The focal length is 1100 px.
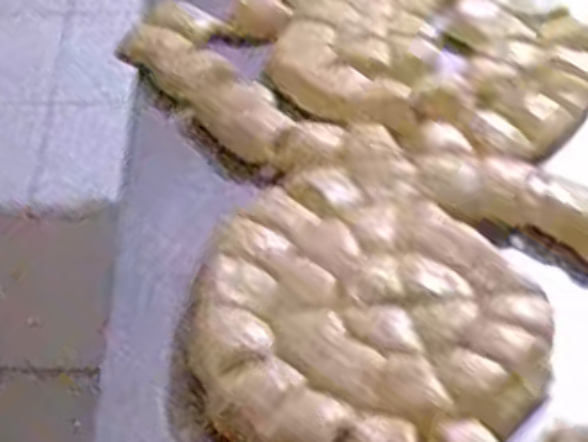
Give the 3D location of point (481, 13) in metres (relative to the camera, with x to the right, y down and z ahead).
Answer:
(0.154, -0.172, 0.947)

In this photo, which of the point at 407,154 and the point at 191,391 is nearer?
the point at 191,391

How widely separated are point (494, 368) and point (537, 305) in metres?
0.067

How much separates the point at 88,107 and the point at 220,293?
227mm

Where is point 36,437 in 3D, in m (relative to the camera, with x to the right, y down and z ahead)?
(-0.137, 0.116, 0.574)

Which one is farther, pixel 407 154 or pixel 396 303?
pixel 407 154

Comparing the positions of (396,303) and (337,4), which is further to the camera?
(337,4)

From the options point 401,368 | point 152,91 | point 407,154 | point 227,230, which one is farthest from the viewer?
point 152,91

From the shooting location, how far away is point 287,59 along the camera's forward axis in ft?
2.775

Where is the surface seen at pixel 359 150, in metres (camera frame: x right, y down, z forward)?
(0.044, -0.049, 0.777)

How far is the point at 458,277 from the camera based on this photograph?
2.225 feet

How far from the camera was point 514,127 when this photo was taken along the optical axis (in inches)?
31.84

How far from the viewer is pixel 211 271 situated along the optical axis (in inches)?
26.12

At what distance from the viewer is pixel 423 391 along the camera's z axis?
58.9cm

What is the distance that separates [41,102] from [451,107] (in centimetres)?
29.6

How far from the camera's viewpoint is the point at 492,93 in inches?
33.20

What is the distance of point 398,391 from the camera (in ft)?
1.912

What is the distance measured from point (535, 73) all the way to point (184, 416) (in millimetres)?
432

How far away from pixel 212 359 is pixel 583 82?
41.8 centimetres

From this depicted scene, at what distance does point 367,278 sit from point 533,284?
100 mm

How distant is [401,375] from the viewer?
59.4 centimetres

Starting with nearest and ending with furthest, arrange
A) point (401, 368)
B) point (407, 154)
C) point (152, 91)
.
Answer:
1. point (401, 368)
2. point (407, 154)
3. point (152, 91)

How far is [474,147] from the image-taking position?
78.5 cm
